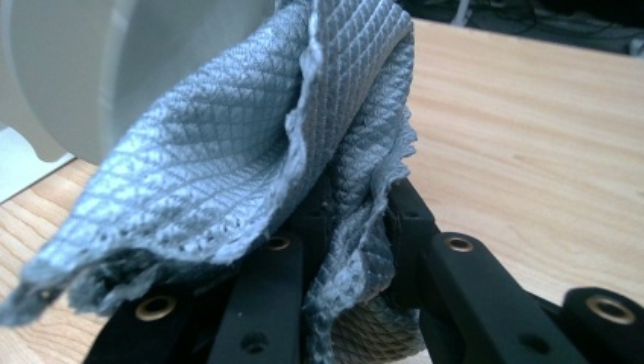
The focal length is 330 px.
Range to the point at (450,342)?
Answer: 2.5 inches
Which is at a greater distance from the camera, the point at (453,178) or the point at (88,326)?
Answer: The point at (453,178)
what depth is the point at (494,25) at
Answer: 61.0 inches
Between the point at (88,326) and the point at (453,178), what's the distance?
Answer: 9.4 inches
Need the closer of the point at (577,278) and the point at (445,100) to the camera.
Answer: The point at (577,278)
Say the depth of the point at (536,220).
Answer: 8.1 inches
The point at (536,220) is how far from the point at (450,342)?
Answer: 7.0 inches
